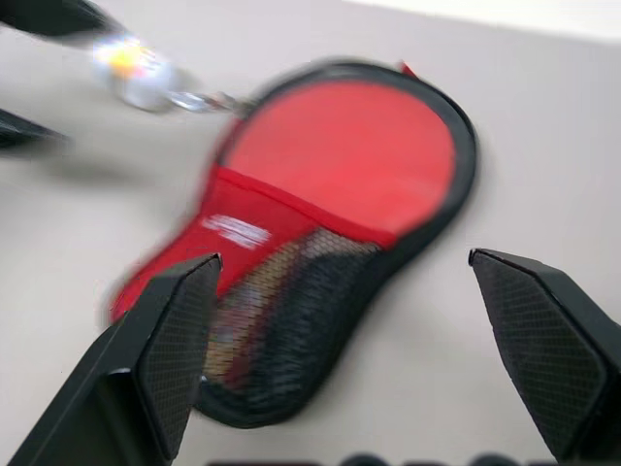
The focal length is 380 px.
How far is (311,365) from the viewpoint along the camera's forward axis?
18.6 cm

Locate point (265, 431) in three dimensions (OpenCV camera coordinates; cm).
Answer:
(-1.9, 9.5, 18.2)

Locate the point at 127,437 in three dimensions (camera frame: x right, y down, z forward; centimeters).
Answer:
(-2.9, 3.3, 6.1)

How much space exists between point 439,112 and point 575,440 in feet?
0.88

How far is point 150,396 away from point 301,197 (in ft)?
0.63

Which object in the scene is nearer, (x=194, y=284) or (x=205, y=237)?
(x=194, y=284)

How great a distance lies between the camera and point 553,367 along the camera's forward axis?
0.07 metres

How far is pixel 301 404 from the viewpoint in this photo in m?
0.18

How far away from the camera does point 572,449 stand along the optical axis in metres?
0.07

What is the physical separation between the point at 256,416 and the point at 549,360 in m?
0.14

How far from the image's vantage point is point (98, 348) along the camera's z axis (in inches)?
2.47

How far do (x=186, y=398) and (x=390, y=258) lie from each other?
6.43 inches

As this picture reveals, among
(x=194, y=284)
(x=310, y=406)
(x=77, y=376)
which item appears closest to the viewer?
(x=77, y=376)

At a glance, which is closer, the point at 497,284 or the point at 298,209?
the point at 497,284

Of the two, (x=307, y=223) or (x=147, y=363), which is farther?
(x=307, y=223)

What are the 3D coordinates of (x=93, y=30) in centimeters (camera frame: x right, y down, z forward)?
(-11.6, -11.1, 20.7)

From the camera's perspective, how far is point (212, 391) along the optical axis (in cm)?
18.0

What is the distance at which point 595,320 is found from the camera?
0.07 meters

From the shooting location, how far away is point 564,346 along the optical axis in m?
0.07

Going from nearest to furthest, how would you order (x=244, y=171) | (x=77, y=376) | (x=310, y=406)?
(x=77, y=376)
(x=310, y=406)
(x=244, y=171)

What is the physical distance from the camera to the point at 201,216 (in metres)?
0.24

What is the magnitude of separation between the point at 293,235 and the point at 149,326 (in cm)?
16.4
